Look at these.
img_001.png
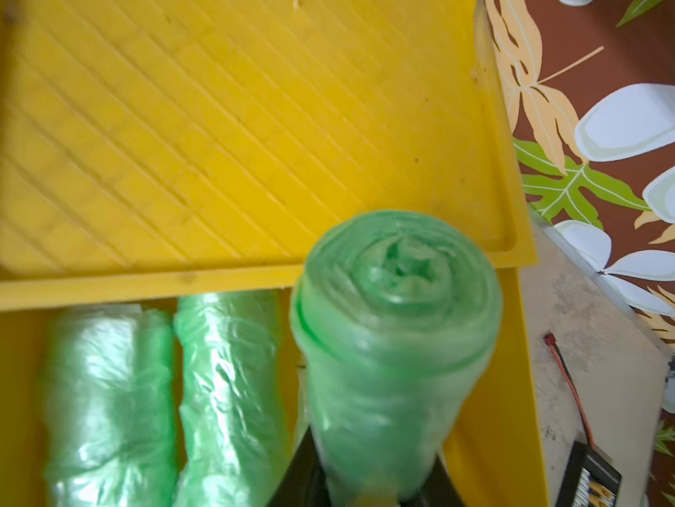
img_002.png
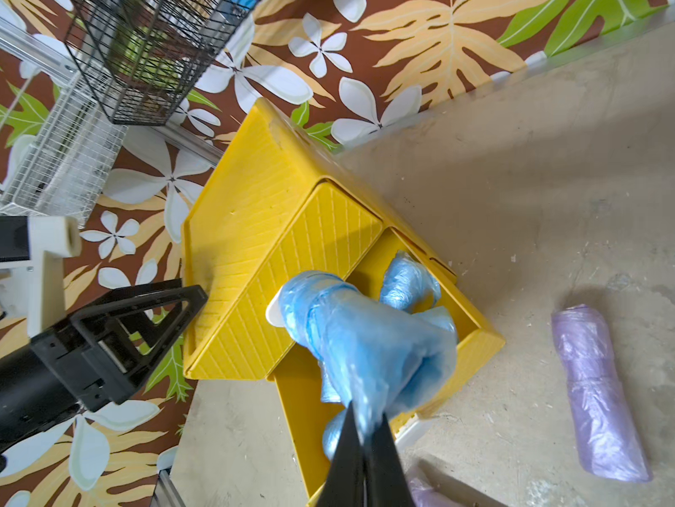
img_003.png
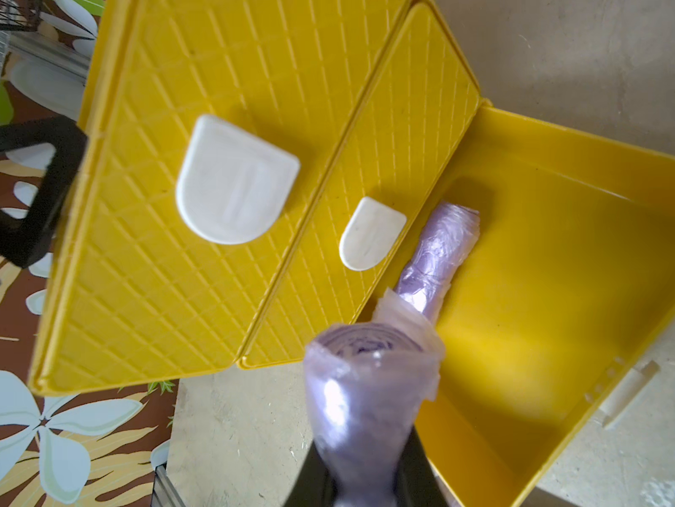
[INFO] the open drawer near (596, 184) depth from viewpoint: 166 millimetres
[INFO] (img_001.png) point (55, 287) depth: 74 millimetres
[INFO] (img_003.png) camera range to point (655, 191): 134 millimetres
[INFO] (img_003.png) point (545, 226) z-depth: 185 millimetres
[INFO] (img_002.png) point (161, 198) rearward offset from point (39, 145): 170 millimetres
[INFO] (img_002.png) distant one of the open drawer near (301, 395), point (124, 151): Point (124, 151)
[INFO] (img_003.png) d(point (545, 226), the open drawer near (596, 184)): 35 millimetres
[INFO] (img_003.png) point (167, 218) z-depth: 103 millimetres
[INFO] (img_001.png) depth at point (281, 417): 119 millimetres
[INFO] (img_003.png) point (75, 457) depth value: 569 millimetres
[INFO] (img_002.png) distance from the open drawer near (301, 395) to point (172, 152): 710 millimetres
